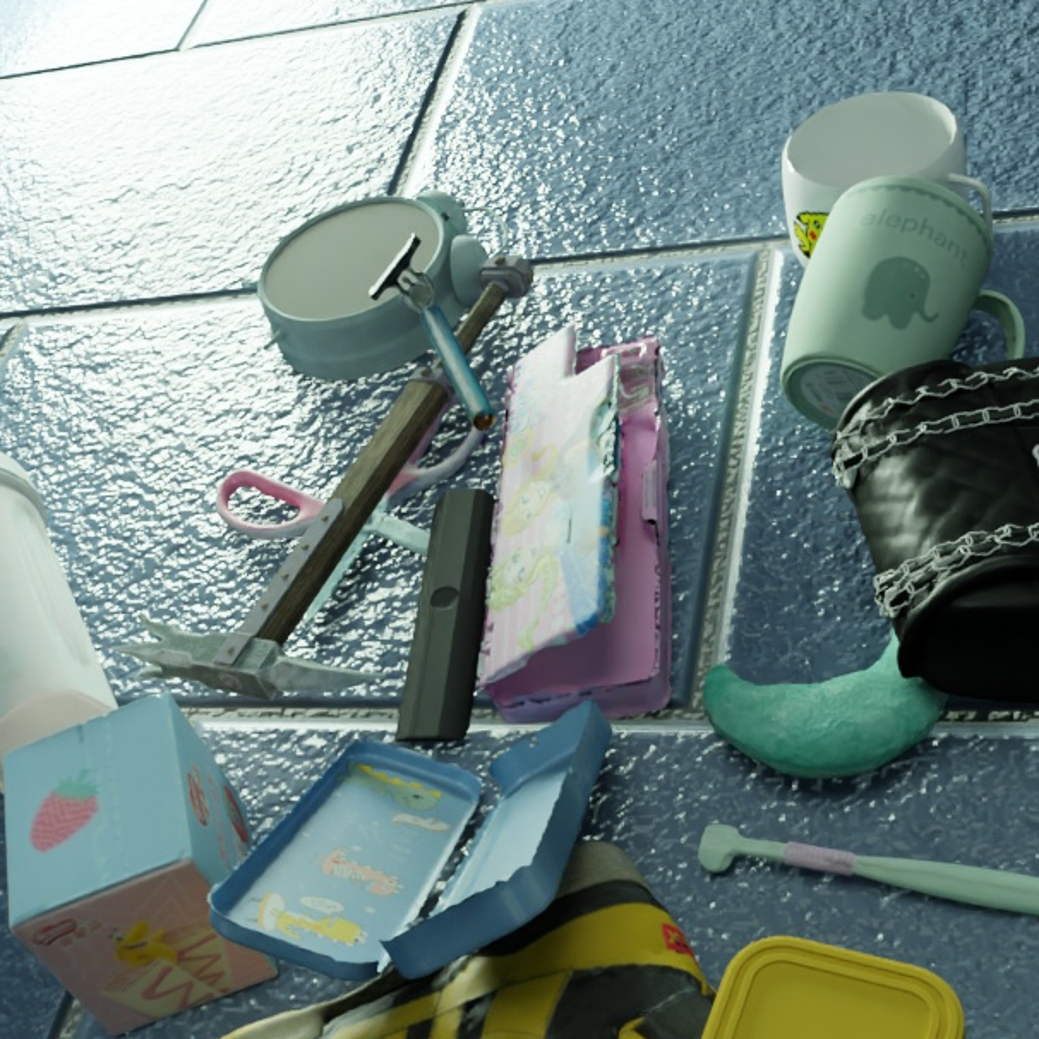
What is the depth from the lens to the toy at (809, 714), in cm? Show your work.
Opposite edges: (716, 731), (946, 698)
Physical size parallel to the image plane ≈ 9.6 cm
Size in the image = √((946 - 716)² + (731 - 698)²) = 232 px
Focal length ≈ 1570 px
Distance = focal length × physical size / size in the image = 1570 × 9.6 / 232 = 65.0 cm
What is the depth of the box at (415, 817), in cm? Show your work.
Opposite edges: (212, 893), (581, 832)
Physical size parallel to the image plane ≈ 14.1 cm
Size in the image = √((581 - 212)² + (893 - 832)²) = 374 px
Distance = focal length × physical size / size in the image = 1570 × 14.1 / 374 = 59.2 cm
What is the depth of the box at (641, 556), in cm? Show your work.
Opposite edges: (586, 349), (575, 705)
Physical size parallel to the image plane ≈ 16.9 cm
Size in the image = √((586 - 575)² + (705 - 349)²) = 356 px
Distance = focal length × physical size / size in the image = 1570 × 16.9 / 356 = 74.5 cm
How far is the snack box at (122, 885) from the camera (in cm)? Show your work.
Opposite edges: (77, 725), (181, 1011)
Physical size parallel to the image plane ≈ 12.7 cm
Size in the image = √((181 - 77)² + (1011 - 725)²) = 304 px
Distance = focal length × physical size / size in the image = 1570 × 12.7 / 304 = 65.6 cm
